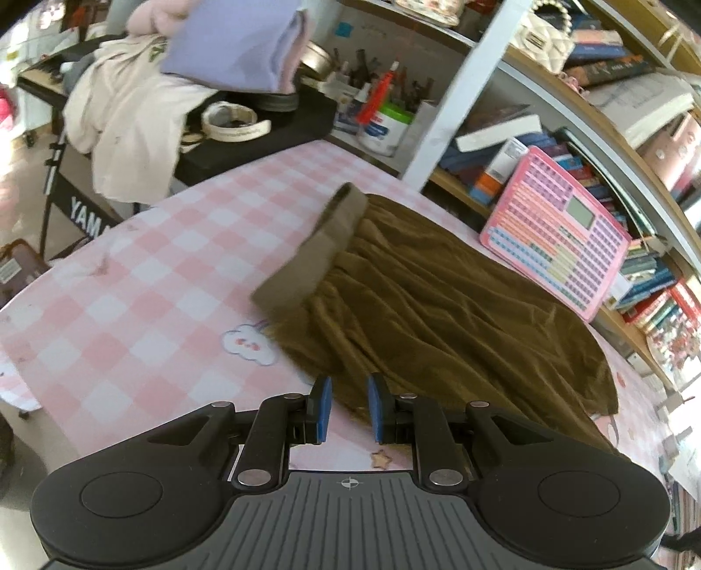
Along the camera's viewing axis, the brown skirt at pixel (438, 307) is 32 cm out.
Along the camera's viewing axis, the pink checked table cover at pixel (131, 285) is 21 cm out.
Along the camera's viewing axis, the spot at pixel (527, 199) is 49 cm out.
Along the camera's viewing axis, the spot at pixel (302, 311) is 24 cm out.
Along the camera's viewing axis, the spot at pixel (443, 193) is 62 cm out.
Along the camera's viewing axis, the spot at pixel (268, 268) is 28 cm out.
